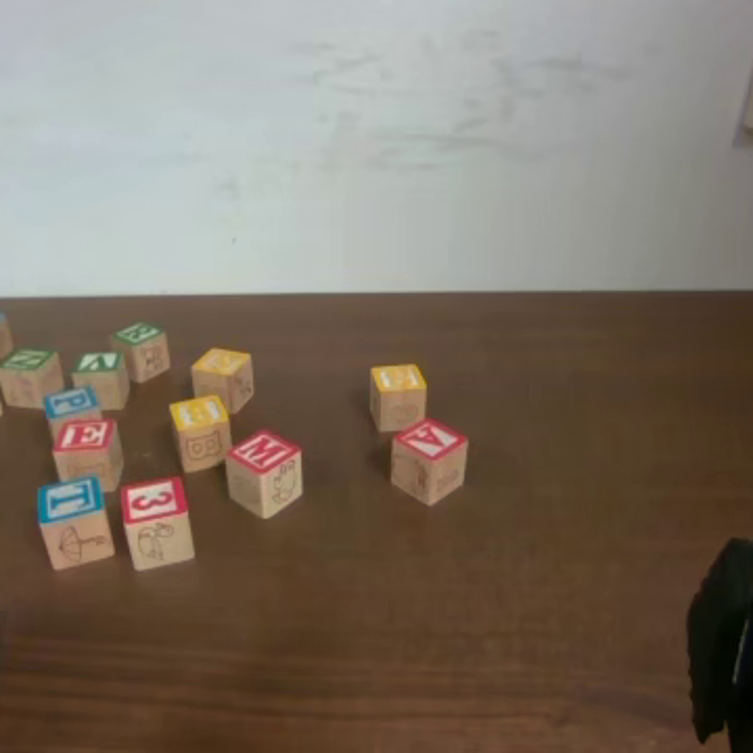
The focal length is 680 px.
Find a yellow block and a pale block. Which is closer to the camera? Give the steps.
Yellow block: at (199, 411), depth ≈ 40.2 cm
Pale block: at (74, 519), depth ≈ 32.4 cm
Comparison: 32.4 < 40.2
Answer: pale block
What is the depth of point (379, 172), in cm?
57.3
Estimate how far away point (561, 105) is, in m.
0.542
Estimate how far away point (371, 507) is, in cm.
36.9
